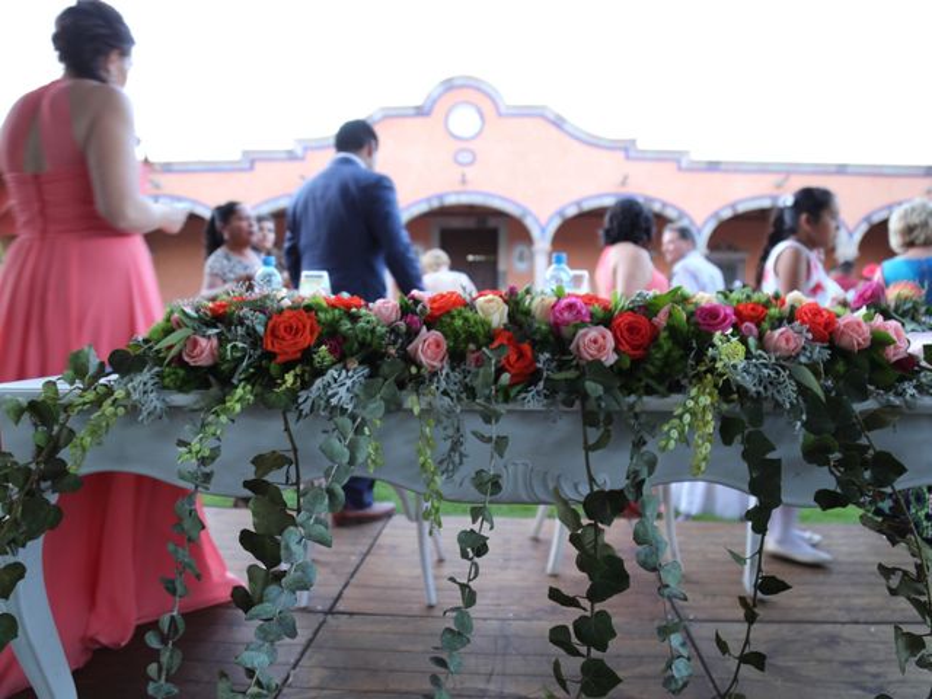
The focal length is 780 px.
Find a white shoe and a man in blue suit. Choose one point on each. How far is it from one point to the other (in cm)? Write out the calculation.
White shoe: at (797, 552), depth ≈ 280.4 cm
Man in blue suit: at (351, 251), depth ≈ 308.9 cm
Difference across the image ≈ 198.9 cm
Depth difference = 308.9 − 280.4 = 28.5 cm
Straight-line distance = √(difference across the image² + depth difference²) = √(198.9² + 28.5²) = 200.9 cm
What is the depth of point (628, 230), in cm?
343.8
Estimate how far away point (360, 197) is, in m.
3.027
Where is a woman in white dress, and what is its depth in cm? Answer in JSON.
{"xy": [813, 283], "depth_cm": 302.2}
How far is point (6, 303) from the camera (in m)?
2.203
